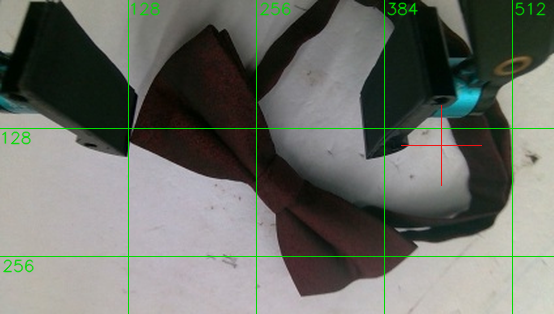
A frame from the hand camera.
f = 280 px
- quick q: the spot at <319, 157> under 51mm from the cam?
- No
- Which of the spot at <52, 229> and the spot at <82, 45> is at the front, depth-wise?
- The spot at <82, 45> is nearer the lens.
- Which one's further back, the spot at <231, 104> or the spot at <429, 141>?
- Probably the spot at <429, 141>.
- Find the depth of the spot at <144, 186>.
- Close to 131mm.
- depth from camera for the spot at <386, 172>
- About 128mm.
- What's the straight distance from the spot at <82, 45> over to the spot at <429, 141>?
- 129mm
